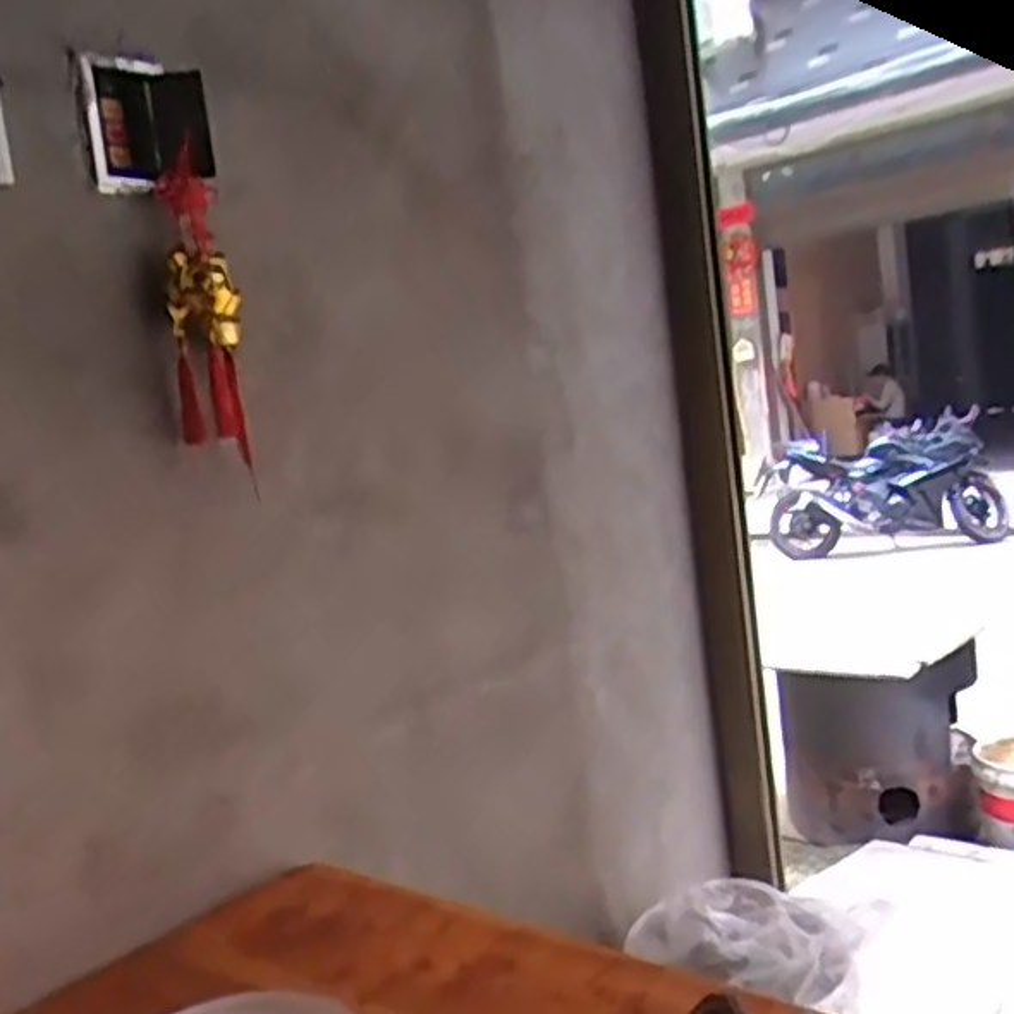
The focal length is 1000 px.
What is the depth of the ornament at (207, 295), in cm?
97.4
